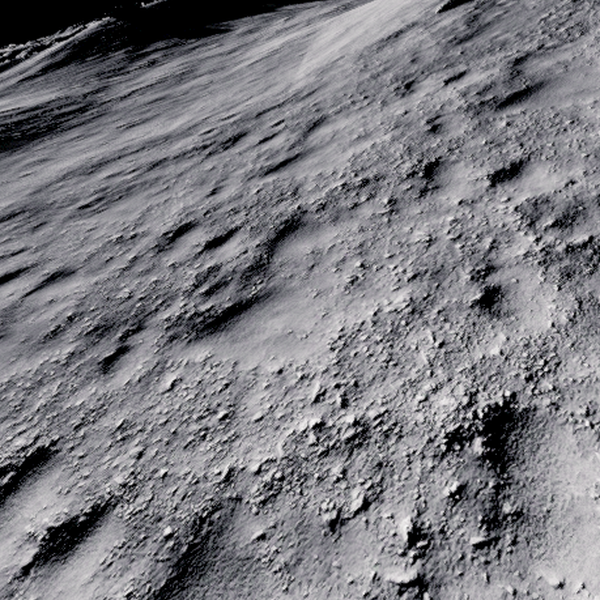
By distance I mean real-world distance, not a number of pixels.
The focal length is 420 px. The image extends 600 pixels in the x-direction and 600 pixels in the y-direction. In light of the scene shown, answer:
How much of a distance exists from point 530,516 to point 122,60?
3089 cm

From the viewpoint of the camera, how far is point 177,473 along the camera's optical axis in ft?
11.3

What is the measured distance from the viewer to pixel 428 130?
672cm

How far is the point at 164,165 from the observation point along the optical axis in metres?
10.1

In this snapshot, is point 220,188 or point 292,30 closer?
point 220,188

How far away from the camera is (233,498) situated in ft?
10.2

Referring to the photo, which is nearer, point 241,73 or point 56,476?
point 56,476

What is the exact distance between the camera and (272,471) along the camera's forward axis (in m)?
3.17

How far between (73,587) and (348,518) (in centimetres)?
197

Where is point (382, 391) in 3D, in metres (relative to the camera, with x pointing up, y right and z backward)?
(-0.73, 0.67, -3.37)

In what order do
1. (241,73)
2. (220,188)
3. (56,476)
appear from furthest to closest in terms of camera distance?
(241,73) > (220,188) > (56,476)

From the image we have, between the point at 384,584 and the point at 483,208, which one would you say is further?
the point at 483,208

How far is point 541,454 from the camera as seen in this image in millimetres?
2603

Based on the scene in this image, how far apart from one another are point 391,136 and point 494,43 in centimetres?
411

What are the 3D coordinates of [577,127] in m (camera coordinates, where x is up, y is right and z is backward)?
(2.31, 3.71, -5.32)

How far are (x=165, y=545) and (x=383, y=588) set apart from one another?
155cm

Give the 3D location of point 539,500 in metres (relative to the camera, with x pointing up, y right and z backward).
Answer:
(-1.17, 1.41, -2.43)

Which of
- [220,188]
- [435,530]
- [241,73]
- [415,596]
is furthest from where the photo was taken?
[241,73]

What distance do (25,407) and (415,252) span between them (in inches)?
182

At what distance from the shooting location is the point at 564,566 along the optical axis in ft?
7.11

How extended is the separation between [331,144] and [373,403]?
19.1 feet

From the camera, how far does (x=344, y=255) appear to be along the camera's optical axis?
5.02 meters

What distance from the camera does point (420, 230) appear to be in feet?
16.0
